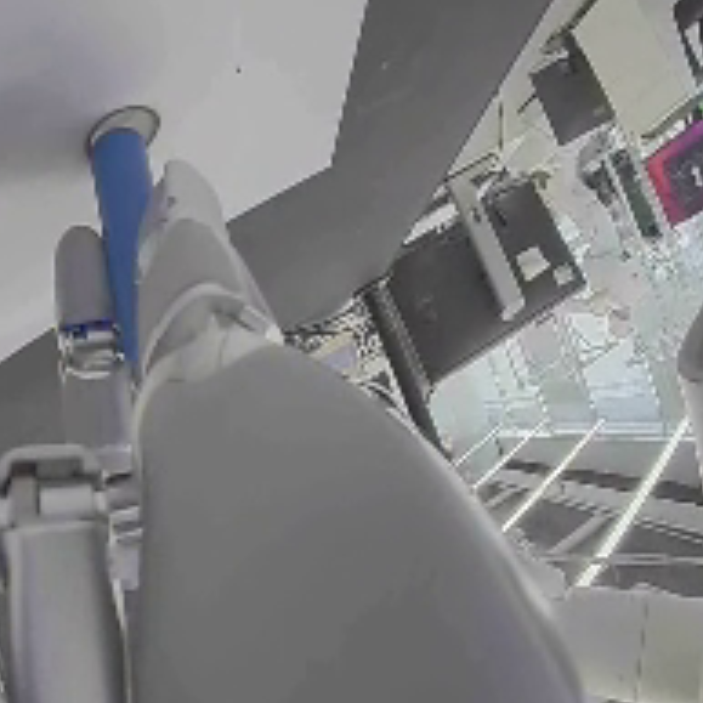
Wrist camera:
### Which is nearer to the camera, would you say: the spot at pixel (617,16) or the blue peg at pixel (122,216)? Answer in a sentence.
The blue peg at pixel (122,216) is nearer.

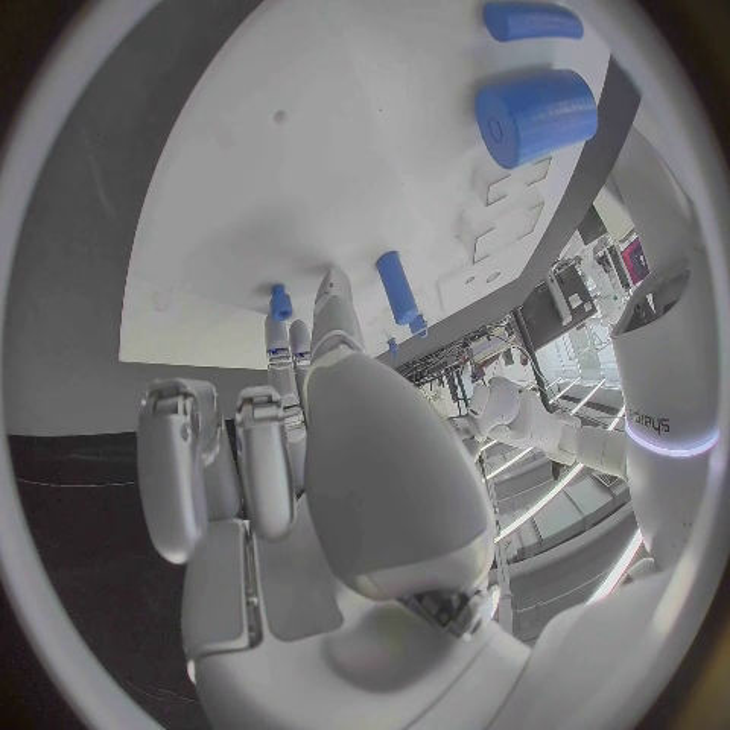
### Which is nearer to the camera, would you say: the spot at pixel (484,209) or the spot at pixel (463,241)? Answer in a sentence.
The spot at pixel (484,209) is nearer.

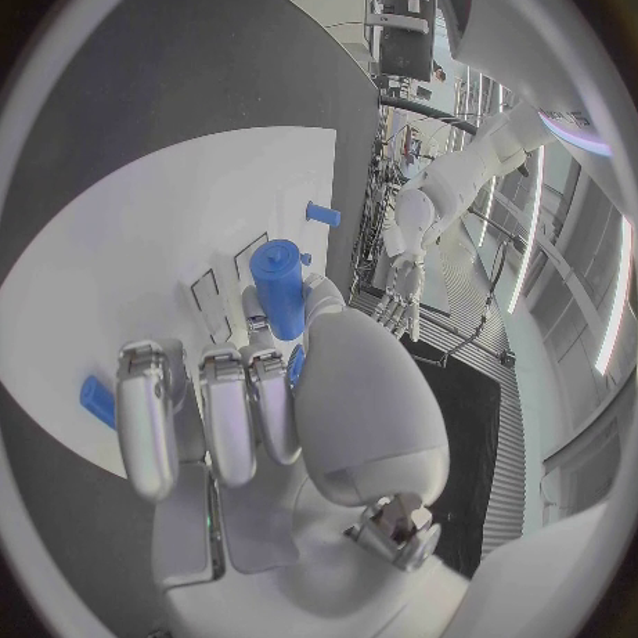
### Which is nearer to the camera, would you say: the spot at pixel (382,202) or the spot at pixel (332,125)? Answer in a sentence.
The spot at pixel (332,125) is nearer.

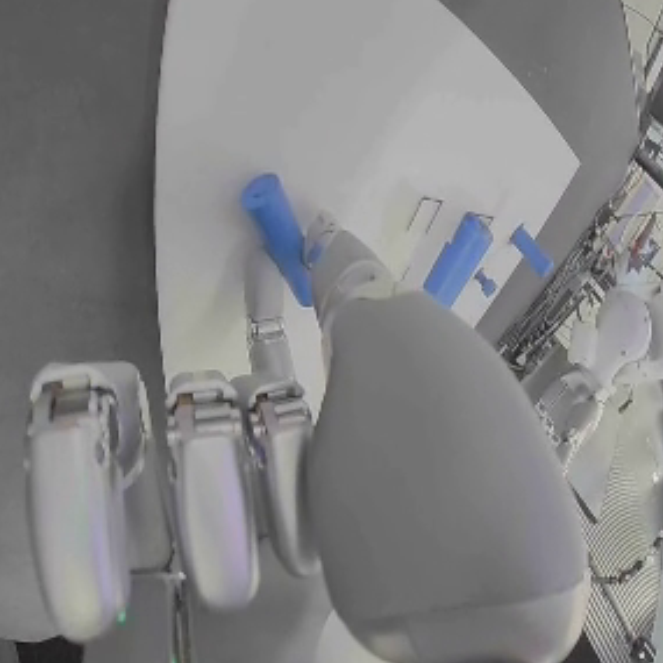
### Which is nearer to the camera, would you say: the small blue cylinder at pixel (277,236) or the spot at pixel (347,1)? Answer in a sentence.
The spot at pixel (347,1) is nearer.

